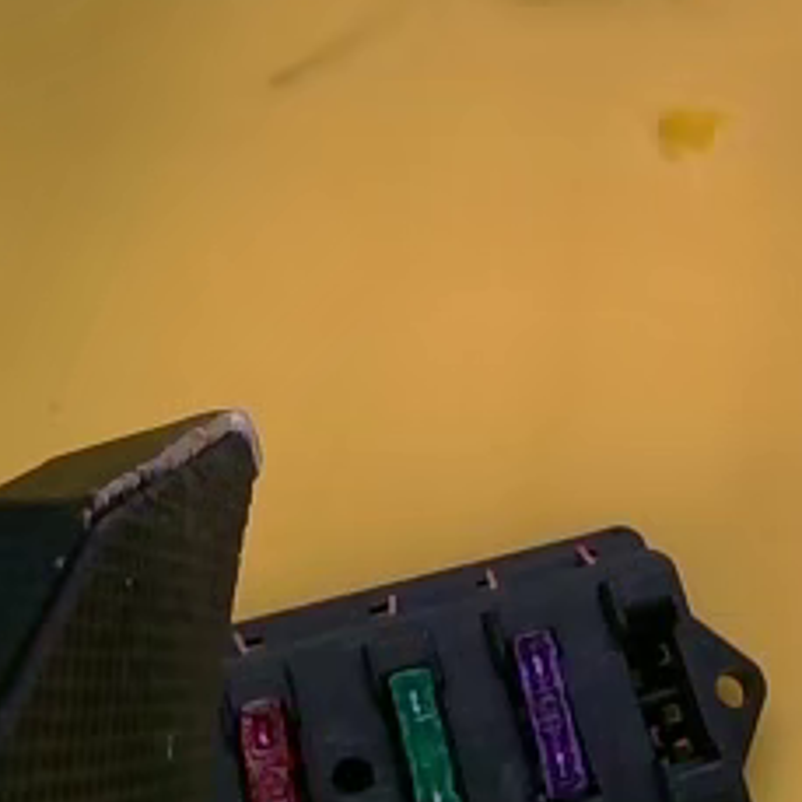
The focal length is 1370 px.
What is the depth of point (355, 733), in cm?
15.6
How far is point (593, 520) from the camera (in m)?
0.20
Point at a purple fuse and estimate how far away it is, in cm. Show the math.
Position in the image: (537, 649)
Endpoints: (532, 630), (570, 801)
Apparent size = sqrt((570 - 532)^2 + (801 - 630)^2) = 175 px
Real size: about 2.0 cm
Depth = focal length * real size / apparent size = 1370 * 2.0 / 175 = 15.7 cm
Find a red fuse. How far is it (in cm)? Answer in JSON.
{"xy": [264, 726], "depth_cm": 15.3}
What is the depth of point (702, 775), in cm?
15.9
